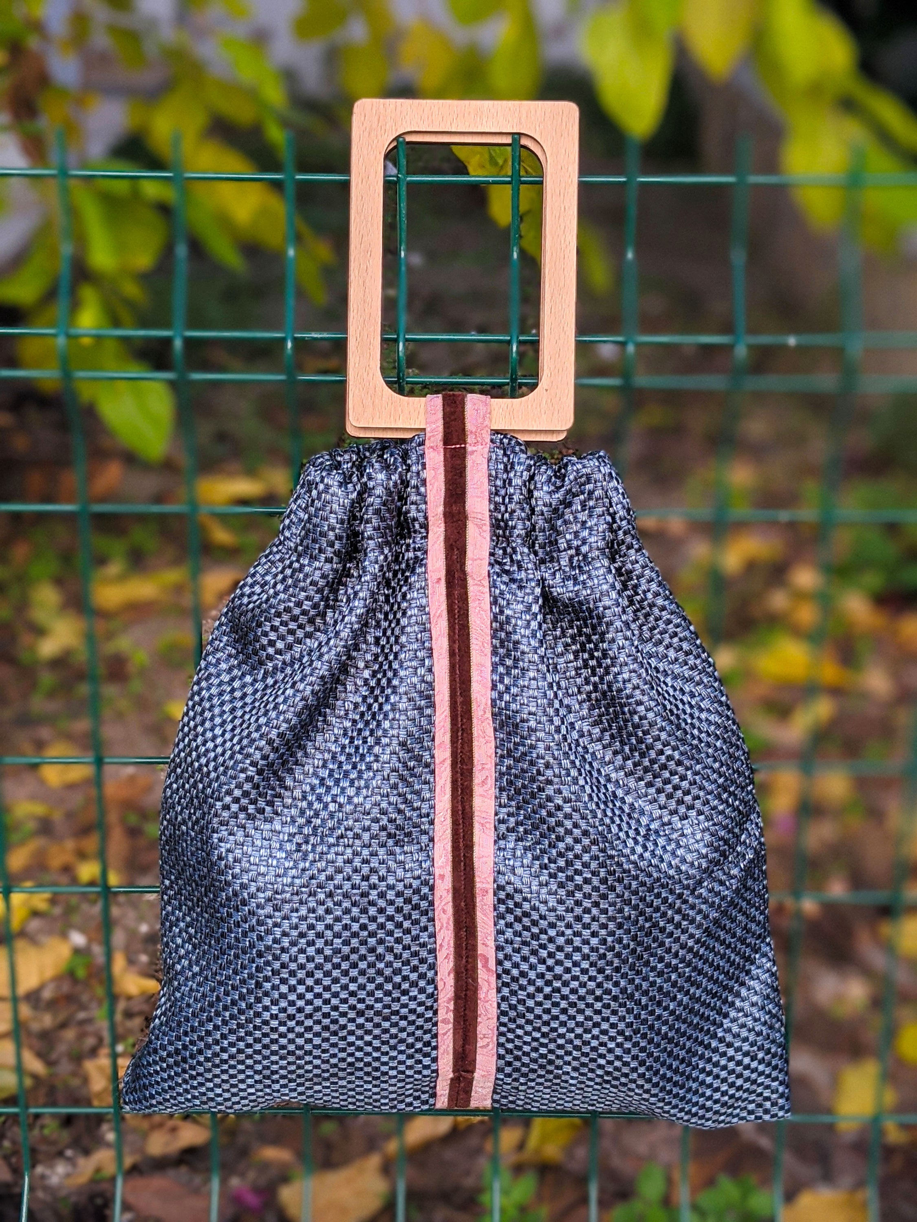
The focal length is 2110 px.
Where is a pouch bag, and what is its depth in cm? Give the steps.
Location: (459, 815)
Opposite edges: (428, 400), (495, 1102)
Span in pixels = sqrt((495 - 428)^2 + (1102 - 400)^2) = 705 px
Real span: about 29.7 cm
Depth = focal length * real span / span in pixels = 2110 * 29.7 / 705 = 88.9 cm
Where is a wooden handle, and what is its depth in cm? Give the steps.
Location: (556, 254)
Opposite edges: (419, 430), (468, 103)
Span in pixels = sqrt((468 - 419)^2 + (430 - 103)^2) = 331 px
Real span: about 13.9 cm
Depth = focal length * real span / span in pixels = 2110 * 13.9 / 331 = 88.6 cm
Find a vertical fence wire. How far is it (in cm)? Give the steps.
Location: (184, 378)
Opposite edges: (176, 132), (195, 664)
Span in pixels = sqrt((195 - 176)^2 + (664 - 132)^2) = 532 px
Real span: about 23.1 cm
Depth = focal length * real span / span in pixels = 2110 * 23.1 / 532 = 91.6 cm
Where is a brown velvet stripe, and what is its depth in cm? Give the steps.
Location: (462, 759)
Opposite edges: (452, 392), (467, 1106)
Span in pixels = sqrt((467 - 452)^2 + (1106 - 392)^2) = 714 px
Real span: about 29.7 cm
Depth = focal length * real span / span in pixels = 2110 * 29.7 / 714 = 87.8 cm
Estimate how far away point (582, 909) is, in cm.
88.5
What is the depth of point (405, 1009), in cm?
88.9
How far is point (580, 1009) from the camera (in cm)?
89.1
